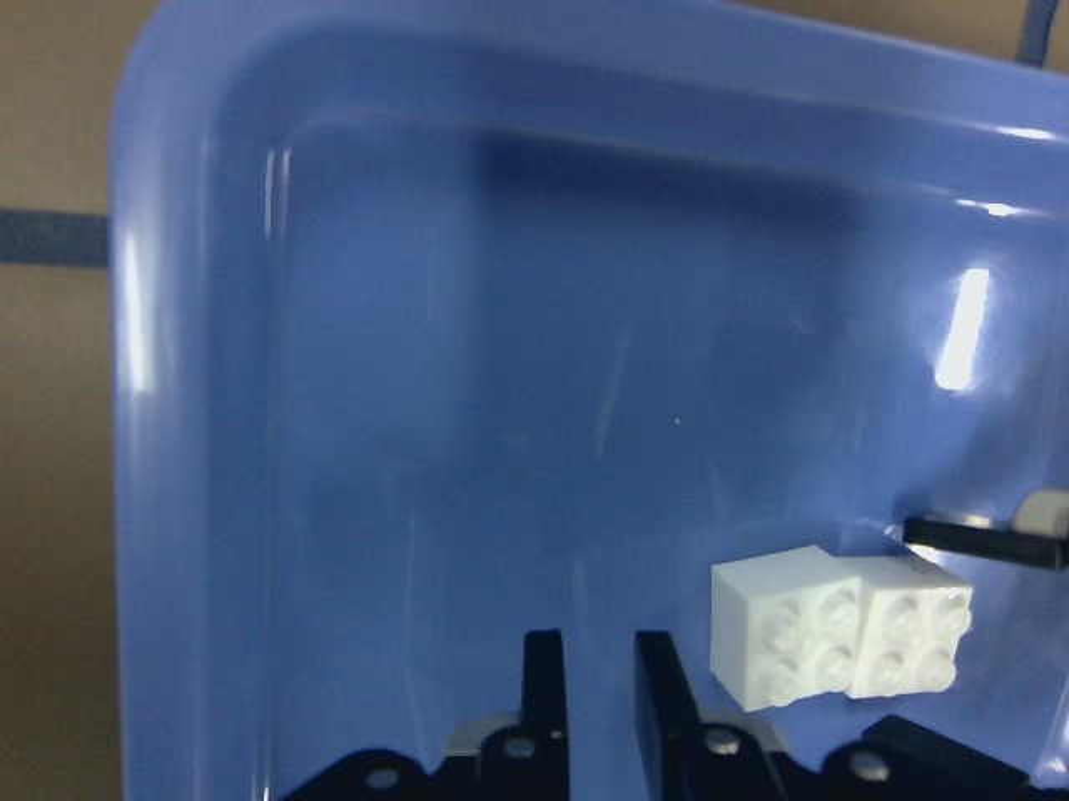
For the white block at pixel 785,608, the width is 3.6 cm.
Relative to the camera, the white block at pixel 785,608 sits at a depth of 18.8 cm.
